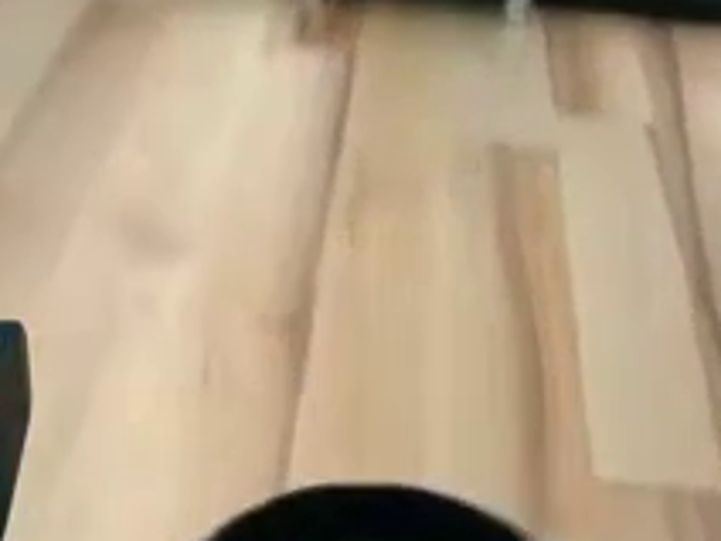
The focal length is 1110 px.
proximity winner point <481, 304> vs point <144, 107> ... point <481, 304>
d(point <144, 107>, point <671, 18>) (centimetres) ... 29
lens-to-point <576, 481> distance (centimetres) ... 35
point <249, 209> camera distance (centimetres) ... 43
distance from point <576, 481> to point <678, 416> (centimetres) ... 5
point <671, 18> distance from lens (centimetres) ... 58
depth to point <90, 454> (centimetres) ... 33
